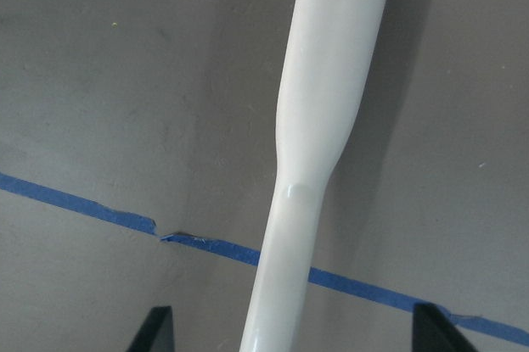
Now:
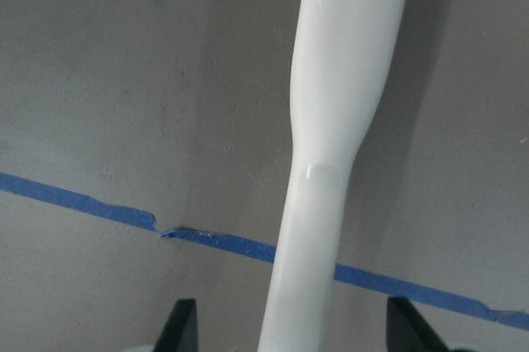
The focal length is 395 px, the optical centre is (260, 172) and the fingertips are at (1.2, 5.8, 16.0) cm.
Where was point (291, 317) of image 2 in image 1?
[271, 314]
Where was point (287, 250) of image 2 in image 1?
[268, 258]
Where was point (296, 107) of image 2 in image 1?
[281, 134]
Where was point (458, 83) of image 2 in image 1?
[426, 113]
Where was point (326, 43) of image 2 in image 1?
[307, 83]
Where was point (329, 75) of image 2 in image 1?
[308, 109]
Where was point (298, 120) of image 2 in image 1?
[282, 145]
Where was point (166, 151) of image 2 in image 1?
[167, 164]
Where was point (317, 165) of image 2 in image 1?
[297, 185]
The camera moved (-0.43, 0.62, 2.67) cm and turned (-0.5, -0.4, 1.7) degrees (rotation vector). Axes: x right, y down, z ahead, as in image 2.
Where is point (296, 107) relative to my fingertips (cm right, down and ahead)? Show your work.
Same point in image 1: (281, 134)
Lens distortion: small
Without the rotation = (281, 134) rotated by (0.5, 0.4, -1.7) degrees = (283, 130)
Parallax in y = 130 - 107 = 23 px
Pixels from centre = 130 - 172 = -42 px
Depth = (focal length * move down - pixels from centre * move ahead) / parallax = (395 * 0.62 - (-42) * 2.67) / 23 = (244.9 - (-112.14)) / 23 = 357.04 / 23 = 15.5 cm
Right of the camera = (x - centre x) * depth / focal length = (296 - 260) * 15.5 / 395 = 1.4 cm
Down from the camera = (y - centre y) * depth / focal length = (107 - 172) * 15.5 / 395 = -2.6 cm
Offset = (right, down, depth) - fingertips = (1.4, -2.6, 15.5) - (1.2, 5.8, 16.0) = (0.2, -8.4, -0.5) cm
Is that point where the fingertips would close? no
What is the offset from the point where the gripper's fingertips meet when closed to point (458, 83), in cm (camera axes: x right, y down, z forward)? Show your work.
Same point in image 1: (426, 113)
Lens distortion: small
Without the rotation = (426, 113) rotated by (0.5, 0.4, -1.7) degrees = (428, 104)
Parallax in x = 428 - 458 = -30 px
Pixels from centre = 428 - 260 = 168 px
Depth = (focal length * move right - pixels from centre * move ahead) / parallax = (395 * (-0.43) - 168 * 2.67) / (-30) = (-169.85 - 448.56) / (-30) = -618.41 / (-30) = 20.6 cm
Right of the camera = (x - centre x) * depth / focal length = (458 - 260) * 20.6 / 395 = 10.3 cm
Down from the camera = (y - centre y) * depth / focal length = (83 - 172) * 20.6 / 395 = -4.6 cm
Offset = (right, down, depth) - fingertips = (10.3, -4.6, 20.6) - (1.2, 5.8, 16.0) = (9.1, -10.4, 4.6) cm
Is that point where the fingertips would close? no
